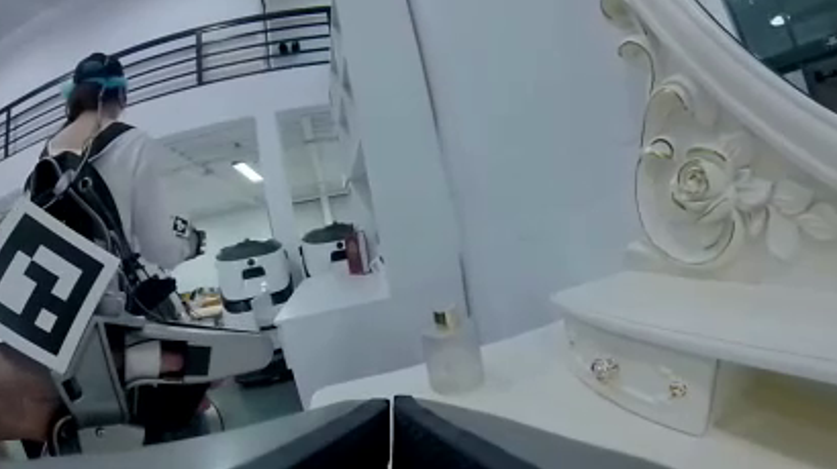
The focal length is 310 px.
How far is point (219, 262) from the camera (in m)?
2.098
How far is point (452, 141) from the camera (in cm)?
87.3
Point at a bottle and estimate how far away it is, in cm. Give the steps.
Location: (452, 347)
Opposite edges: (426, 354), (478, 347)
Span in pixels = √((478 − 426)² + (354 − 347)²) = 52 px
True span ≈ 6.0 cm
Depth = focal length × true span / span in pixels = 310 × 6.0 / 52 = 35.8 cm
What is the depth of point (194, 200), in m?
3.595
